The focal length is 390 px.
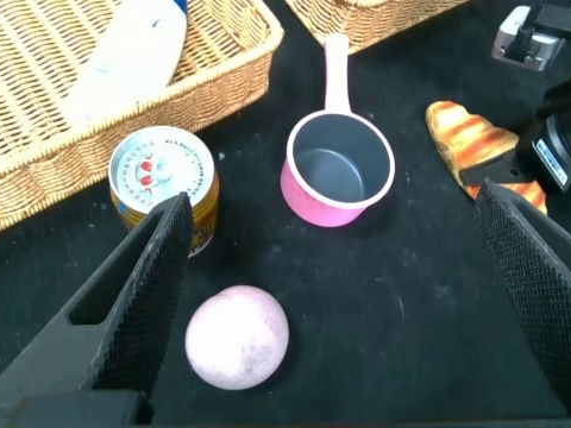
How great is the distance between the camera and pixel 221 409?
0.881 ft

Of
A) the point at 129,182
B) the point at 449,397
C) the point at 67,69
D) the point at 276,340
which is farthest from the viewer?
the point at 67,69

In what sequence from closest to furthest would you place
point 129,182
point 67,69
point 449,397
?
point 129,182 → point 449,397 → point 67,69

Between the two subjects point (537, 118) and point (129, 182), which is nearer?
point (129, 182)

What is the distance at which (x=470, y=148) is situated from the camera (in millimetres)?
358

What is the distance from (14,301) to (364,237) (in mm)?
267

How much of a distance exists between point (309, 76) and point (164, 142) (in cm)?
20.6

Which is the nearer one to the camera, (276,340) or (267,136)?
(276,340)

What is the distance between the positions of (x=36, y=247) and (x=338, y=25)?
0.33m

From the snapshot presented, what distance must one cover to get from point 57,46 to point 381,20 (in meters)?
0.31

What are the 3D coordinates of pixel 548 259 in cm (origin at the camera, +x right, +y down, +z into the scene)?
(6.1, 1.1, 8.5)

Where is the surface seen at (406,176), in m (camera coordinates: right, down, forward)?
(0.118, -0.037, 0.370)

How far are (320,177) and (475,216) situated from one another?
0.16 meters

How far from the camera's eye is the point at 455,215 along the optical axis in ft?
1.20

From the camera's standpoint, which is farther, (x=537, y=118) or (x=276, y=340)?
(x=537, y=118)

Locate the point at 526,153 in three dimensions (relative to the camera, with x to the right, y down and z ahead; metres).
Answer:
(0.189, -0.047, 0.290)

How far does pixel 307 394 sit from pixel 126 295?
0.776 ft

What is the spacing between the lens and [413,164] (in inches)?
14.85

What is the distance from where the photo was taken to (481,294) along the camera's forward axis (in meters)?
0.34

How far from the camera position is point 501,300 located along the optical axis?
33.9cm

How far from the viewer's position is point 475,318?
329 millimetres

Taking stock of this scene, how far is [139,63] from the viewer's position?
0.32 m

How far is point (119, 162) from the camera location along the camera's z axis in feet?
0.76
